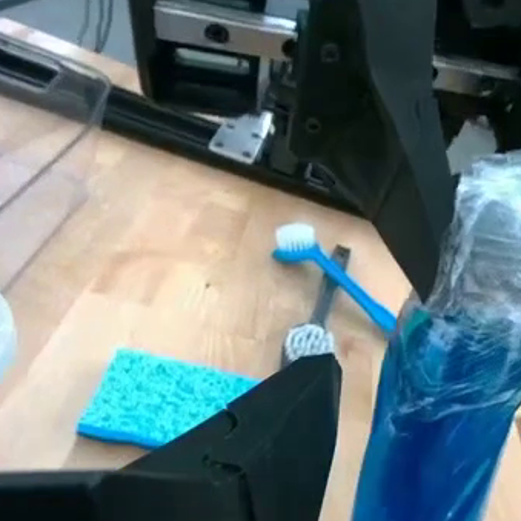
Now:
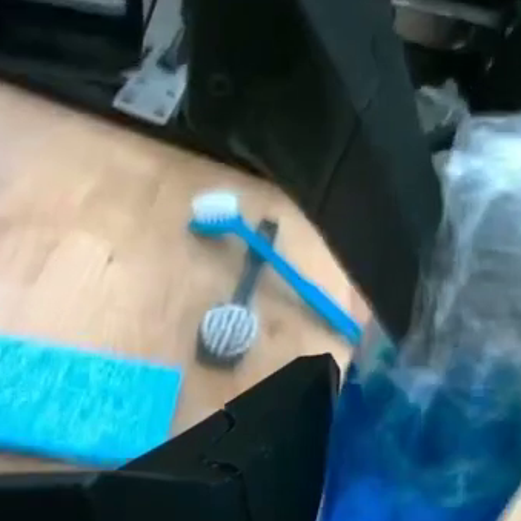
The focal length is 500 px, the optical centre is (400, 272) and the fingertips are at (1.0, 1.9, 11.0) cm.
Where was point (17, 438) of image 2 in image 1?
[142, 434]
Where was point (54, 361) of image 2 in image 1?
[168, 372]
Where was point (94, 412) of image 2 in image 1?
[200, 414]
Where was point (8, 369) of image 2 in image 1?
[134, 377]
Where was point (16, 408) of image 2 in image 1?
[141, 409]
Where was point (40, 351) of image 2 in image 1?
[157, 363]
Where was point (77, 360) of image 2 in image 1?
[186, 371]
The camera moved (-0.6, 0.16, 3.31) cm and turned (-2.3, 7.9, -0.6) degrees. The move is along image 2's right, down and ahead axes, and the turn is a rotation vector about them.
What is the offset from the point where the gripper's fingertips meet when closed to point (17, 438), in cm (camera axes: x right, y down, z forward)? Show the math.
Same point in image 1: (142, 434)
Lens distortion: small, but there's too little parallax to triangulate reliably
Estimated depth ≈ 24.1 cm
Right of the camera ≈ -18.7 cm
Down from the camera ≈ 8.2 cm
From the fingertips = (right, down, depth) - fingertips = (-18.7, 8.2, 24.1) - (1.0, 1.9, 11.0) = (-19.7, 6.3, 13.1) cm
Between the fingers? no
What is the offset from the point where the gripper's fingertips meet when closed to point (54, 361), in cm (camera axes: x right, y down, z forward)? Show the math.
Same point in image 1: (168, 372)
Lens distortion: small, but there's too little parallax to triangulate reliably
Estimated depth ≈ 27.4 cm
Right of the camera ≈ -19.2 cm
Down from the camera ≈ 5.0 cm
From the fingertips = (right, down, depth) - fingertips = (-19.2, 5.0, 27.4) - (1.0, 1.9, 11.0) = (-20.2, 3.1, 16.4) cm
Between the fingers? no
